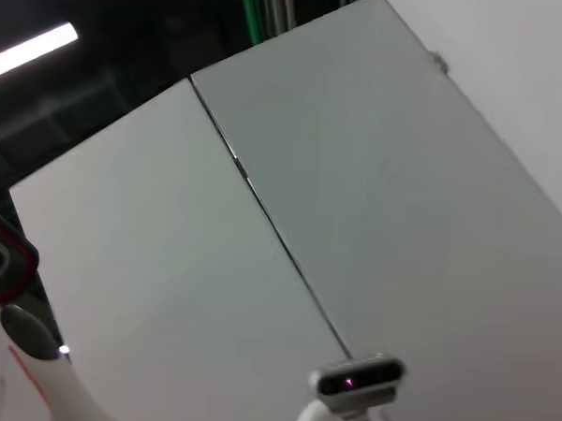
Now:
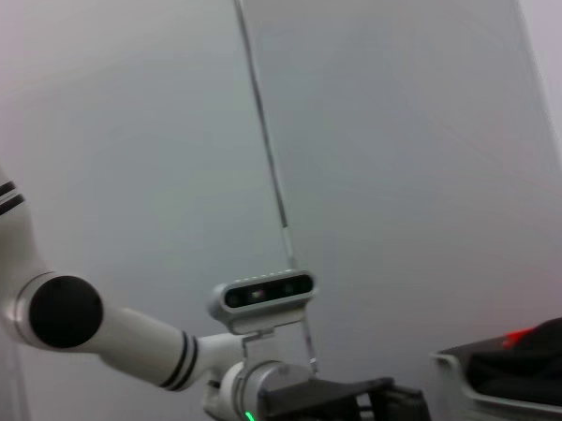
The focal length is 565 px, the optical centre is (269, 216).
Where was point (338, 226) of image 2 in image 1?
[422, 383]
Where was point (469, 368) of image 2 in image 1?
out of view
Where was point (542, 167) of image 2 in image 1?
out of view
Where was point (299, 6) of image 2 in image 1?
[320, 199]
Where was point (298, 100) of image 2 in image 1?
[345, 277]
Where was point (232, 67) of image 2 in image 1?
[280, 266]
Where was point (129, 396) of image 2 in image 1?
out of view
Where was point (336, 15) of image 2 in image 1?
[354, 197]
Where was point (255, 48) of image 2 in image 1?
[294, 244]
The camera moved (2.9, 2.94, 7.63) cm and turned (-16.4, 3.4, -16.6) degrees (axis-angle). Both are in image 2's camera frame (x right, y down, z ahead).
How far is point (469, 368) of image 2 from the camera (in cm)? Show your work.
In image 1: out of view, so can't triangulate
Depth by eye ~ 58.9 cm
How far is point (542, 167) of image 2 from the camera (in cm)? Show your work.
In image 1: out of view, so can't triangulate
Depth by eye ~ 77.5 cm
